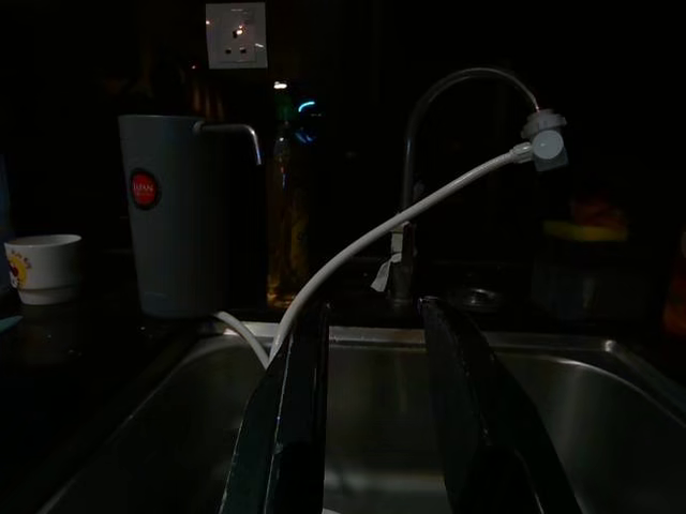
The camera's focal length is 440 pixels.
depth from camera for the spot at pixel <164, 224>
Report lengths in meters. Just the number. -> 0.501
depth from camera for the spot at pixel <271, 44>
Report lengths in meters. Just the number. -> 0.581
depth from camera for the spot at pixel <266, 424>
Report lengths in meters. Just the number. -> 0.066
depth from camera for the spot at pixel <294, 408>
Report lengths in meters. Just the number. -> 0.068
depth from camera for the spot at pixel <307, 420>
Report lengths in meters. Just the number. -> 0.066
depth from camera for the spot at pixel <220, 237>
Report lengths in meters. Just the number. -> 0.535
